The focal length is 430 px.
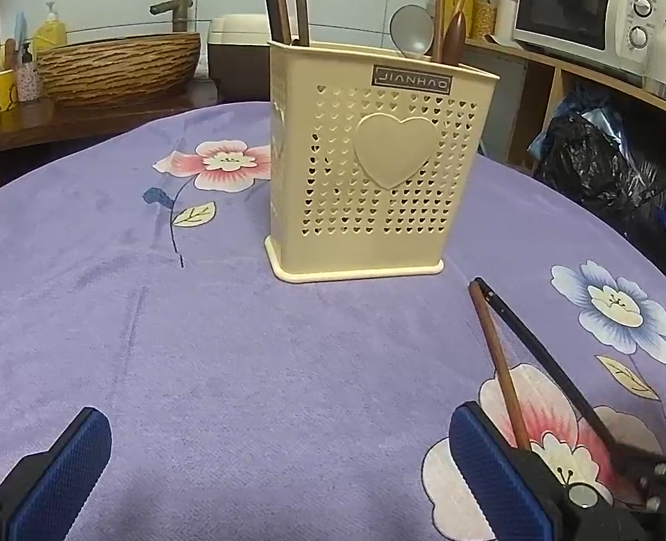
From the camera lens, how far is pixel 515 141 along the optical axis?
45.19 inches

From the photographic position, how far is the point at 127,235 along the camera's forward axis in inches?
12.18

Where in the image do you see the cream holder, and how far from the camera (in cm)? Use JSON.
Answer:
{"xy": [376, 168], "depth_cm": 25.6}

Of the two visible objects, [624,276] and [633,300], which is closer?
[633,300]

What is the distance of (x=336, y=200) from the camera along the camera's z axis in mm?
267

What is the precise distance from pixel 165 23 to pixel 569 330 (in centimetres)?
120.5

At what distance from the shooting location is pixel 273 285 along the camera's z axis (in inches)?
11.11

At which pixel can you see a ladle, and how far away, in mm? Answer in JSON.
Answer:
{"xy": [410, 30], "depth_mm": 271}

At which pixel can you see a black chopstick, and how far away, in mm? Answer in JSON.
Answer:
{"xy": [549, 364], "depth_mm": 248}

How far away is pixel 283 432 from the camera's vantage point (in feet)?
0.615

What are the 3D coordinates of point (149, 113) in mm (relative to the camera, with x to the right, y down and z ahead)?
(-334, -297, 701)

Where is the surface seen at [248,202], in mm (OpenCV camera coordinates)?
(-76, -63, 381)

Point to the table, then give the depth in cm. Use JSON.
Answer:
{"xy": [210, 307], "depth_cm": 25.4}

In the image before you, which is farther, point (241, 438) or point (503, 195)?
point (503, 195)

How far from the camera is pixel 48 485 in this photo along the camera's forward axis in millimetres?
64

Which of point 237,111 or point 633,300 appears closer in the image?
point 633,300

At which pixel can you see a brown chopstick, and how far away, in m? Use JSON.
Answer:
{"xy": [500, 364], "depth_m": 0.242}

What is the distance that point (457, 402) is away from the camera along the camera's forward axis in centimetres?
21.7

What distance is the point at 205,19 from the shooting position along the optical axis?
102.8 cm

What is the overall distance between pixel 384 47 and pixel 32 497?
1454 millimetres

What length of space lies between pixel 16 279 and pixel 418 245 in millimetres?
295

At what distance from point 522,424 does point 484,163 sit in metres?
0.464
